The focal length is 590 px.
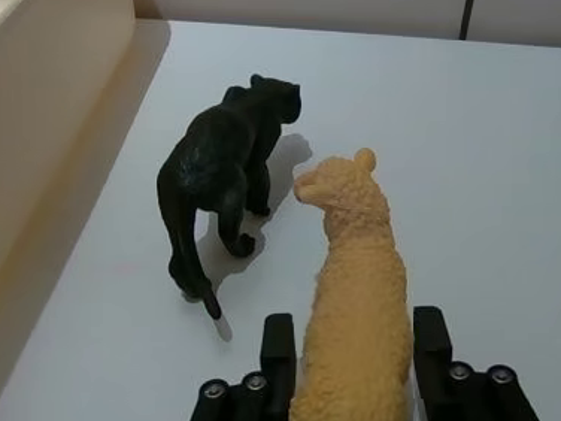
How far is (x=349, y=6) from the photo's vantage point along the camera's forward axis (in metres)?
0.346

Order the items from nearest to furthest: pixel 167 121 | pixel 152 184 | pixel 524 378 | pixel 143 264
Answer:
pixel 524 378 < pixel 143 264 < pixel 152 184 < pixel 167 121

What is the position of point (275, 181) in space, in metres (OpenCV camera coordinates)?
(-0.002, -0.013, 0.263)

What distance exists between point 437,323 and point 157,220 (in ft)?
0.427

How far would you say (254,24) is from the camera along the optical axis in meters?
0.362

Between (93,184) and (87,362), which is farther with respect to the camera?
(93,184)

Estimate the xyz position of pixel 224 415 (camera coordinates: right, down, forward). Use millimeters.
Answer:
(-13, 50, 144)

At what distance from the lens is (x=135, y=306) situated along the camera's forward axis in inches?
8.63

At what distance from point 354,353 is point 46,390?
10.8cm

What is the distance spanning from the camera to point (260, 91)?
232mm

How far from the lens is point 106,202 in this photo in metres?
0.255

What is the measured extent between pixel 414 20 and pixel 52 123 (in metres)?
0.216

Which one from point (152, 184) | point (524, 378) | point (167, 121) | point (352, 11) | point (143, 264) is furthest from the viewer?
point (352, 11)

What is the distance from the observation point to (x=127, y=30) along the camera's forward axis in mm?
310

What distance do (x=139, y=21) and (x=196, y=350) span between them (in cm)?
21.8

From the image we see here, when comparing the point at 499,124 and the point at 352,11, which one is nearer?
the point at 499,124

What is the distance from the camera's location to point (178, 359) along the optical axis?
0.205m

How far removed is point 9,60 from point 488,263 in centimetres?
18.9

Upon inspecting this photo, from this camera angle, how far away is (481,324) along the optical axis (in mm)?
212

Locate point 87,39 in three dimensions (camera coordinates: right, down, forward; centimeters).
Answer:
(-8.2, -7.4, 26.1)

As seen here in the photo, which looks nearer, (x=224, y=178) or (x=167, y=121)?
(x=224, y=178)

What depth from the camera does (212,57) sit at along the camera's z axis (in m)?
0.326

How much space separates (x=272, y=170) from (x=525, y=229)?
115 millimetres
